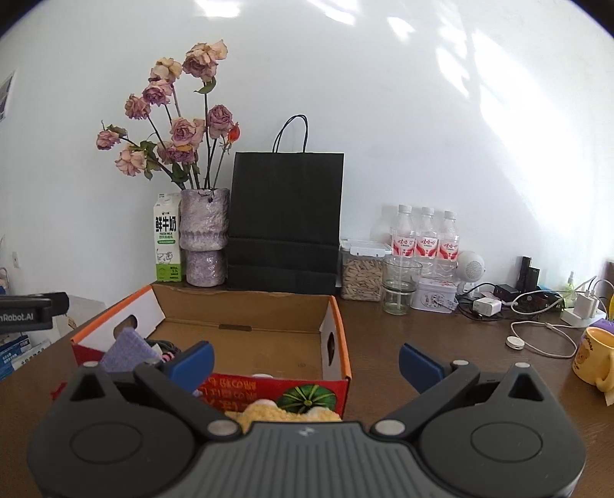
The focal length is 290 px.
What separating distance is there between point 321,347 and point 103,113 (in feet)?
3.397

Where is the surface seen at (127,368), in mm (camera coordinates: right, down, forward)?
(-183, 93, 237)

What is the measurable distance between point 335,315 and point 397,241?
341 millimetres

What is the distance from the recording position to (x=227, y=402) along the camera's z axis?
10.26 inches

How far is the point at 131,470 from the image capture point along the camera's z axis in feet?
0.119

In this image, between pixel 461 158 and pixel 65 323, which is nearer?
pixel 461 158

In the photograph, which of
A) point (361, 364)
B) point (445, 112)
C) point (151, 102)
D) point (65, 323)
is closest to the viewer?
point (361, 364)

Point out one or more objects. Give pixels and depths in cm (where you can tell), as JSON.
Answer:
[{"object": "seed jar", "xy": [363, 274], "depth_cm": 63.4}, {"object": "yellow mug", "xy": [592, 356]}, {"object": "purple cloth", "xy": [128, 351], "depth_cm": 23.1}, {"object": "box", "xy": [245, 310], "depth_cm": 47.7}, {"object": "glass", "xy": [399, 285]}]

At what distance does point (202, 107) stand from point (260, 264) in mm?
489

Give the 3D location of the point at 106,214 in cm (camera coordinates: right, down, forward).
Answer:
(-68.8, -21.3, 78.4)

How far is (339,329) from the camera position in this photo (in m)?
0.354

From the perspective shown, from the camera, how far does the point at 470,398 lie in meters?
0.076

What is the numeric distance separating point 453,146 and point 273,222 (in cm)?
51.5

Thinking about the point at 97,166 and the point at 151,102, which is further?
the point at 97,166

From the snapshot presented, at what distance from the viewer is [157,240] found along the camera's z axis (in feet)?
2.209

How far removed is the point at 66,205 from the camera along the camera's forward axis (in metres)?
0.792

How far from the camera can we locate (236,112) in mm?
660

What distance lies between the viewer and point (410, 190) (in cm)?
67.4
